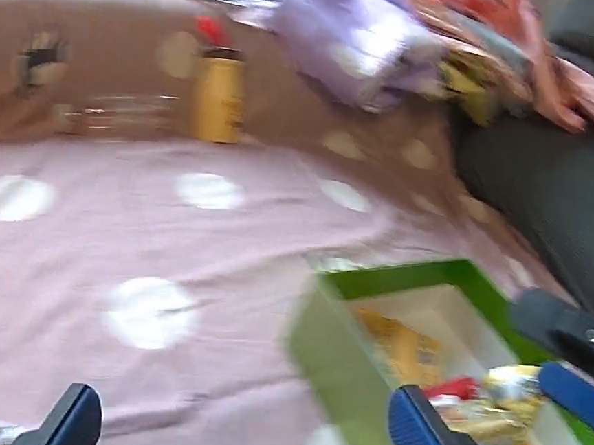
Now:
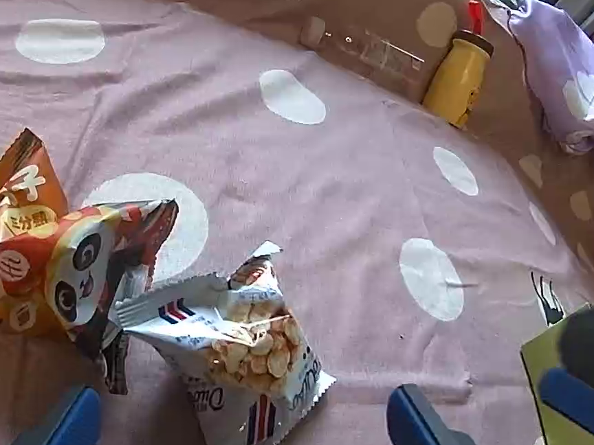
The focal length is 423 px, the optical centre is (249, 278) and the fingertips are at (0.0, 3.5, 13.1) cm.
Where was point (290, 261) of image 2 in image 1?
out of view
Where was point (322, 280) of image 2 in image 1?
[21, 354]
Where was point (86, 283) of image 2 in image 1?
out of view
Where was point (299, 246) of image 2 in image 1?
[4, 332]
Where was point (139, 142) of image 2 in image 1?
out of view
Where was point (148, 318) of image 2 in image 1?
out of view
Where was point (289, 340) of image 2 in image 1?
out of view
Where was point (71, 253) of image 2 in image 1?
out of view
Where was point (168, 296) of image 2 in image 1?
out of view
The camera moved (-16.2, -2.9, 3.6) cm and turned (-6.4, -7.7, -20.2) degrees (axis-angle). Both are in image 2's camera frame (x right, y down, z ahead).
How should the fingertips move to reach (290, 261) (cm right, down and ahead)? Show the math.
Same point in image 1: out of view, so can't triangulate
Depth ≈ 22.8 cm
Right of the camera = (x - centre x) * depth / focal length = (290 - 249) * 22.8 / 423 = 2.2 cm
Down from the camera = (y - centre y) * depth / focal length = (261 - 278) * 22.8 / 423 = -0.9 cm
From the fingertips = (right, down, depth) - fingertips = (2.2, -0.9, 22.8) - (0.0, 3.5, 13.1) = (2.2, -4.4, 9.7) cm
Is that point where the fingertips would close? no
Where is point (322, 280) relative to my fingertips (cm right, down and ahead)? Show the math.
Same point in image 1: (21, 354)
Lens distortion: too large to triangulate
Depth ≈ 23.1 cm
Right of the camera = (x - centre x) * depth / focal length = (322 - 249) * 23.1 / 423 = 4.0 cm
Down from the camera = (y - centre y) * depth / focal length = (280 - 278) * 23.1 / 423 = 0.1 cm
From the fingertips = (right, down, depth) - fingertips = (4.0, 0.1, 23.1) - (0.0, 3.5, 13.1) = (4.0, -3.4, 10.0) cm
Is that point where the fingertips would close? no
